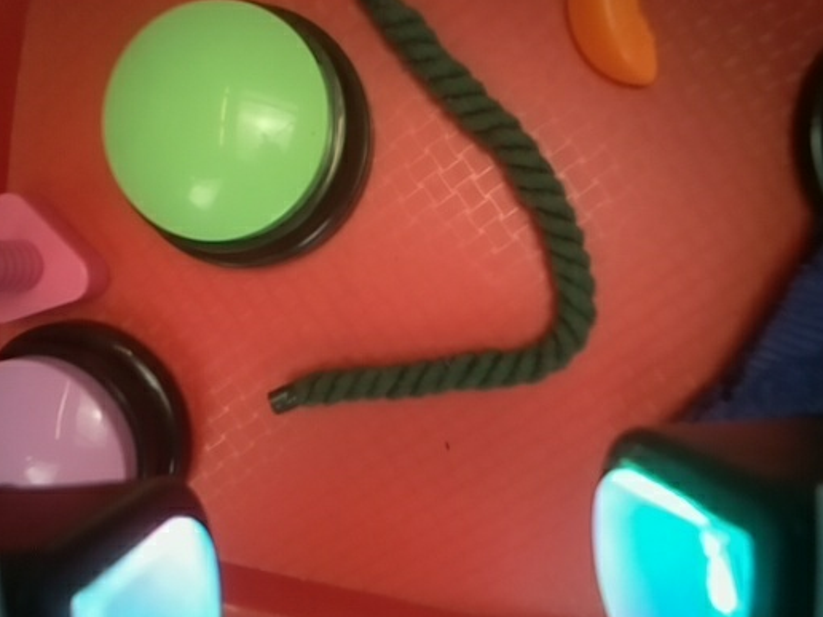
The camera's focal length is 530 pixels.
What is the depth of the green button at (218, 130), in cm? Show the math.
Physical size ≈ 6.9 cm
Edges: (218, 0), (218, 241)
Apparent size = 241 − 0 = 241 px
Distance from the camera = focal length × physical size ÷ apparent size = 530 × 6.9 ÷ 241 = 15.2 cm
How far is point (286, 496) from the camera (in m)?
0.200
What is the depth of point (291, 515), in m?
0.201
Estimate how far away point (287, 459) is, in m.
0.197
